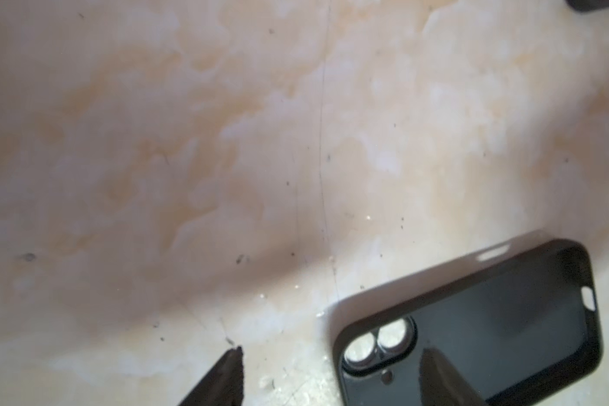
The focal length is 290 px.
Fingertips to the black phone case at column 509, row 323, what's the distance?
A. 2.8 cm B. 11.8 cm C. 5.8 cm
B
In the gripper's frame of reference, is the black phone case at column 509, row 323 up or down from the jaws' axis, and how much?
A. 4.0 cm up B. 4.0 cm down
B
